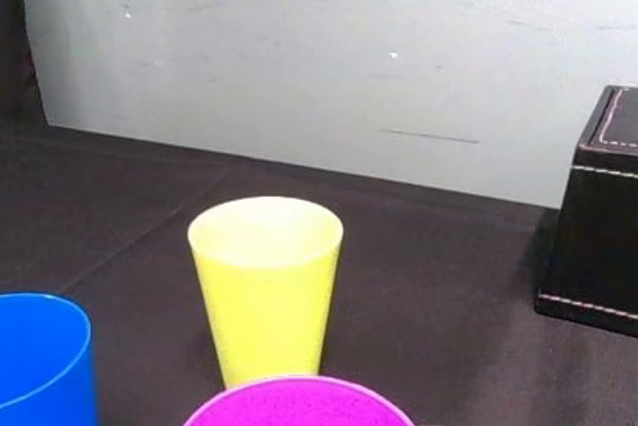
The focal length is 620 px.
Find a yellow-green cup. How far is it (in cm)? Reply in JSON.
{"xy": [262, 250], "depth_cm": 28.7}
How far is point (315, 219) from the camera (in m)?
0.27
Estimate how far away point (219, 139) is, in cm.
88.7
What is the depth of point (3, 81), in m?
0.85
